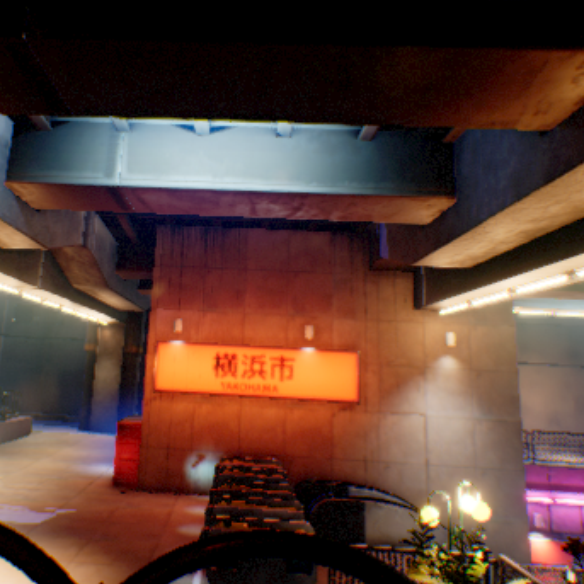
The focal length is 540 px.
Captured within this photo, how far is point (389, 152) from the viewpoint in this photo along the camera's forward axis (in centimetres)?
1192

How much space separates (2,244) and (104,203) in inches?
133

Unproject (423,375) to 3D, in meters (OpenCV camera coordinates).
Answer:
(4.16, 2.64, 19.14)

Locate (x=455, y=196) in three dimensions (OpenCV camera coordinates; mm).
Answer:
(3327, -2049, 11876)

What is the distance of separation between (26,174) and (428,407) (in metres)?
14.3

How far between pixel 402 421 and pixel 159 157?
12079 millimetres

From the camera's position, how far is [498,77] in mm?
7056

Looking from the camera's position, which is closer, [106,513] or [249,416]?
[106,513]

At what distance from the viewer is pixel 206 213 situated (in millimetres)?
13278

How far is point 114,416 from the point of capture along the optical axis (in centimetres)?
3057

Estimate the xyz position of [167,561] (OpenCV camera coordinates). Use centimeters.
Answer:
(-40, 85, 177)

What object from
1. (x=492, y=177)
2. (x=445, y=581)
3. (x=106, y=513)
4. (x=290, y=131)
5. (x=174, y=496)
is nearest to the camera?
(x=445, y=581)

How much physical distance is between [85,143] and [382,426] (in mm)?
12919

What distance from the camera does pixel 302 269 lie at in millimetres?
19205

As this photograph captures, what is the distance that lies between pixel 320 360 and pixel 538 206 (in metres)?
10.2

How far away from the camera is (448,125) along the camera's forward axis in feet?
27.6

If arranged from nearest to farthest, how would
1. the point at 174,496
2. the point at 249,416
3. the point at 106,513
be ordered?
1. the point at 106,513
2. the point at 174,496
3. the point at 249,416

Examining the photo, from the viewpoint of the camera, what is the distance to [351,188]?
1172cm

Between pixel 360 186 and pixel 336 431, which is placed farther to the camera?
pixel 336 431

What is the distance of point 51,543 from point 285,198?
911 cm

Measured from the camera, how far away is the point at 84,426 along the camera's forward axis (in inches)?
1208

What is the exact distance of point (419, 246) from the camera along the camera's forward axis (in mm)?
14108

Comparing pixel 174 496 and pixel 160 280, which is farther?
pixel 160 280
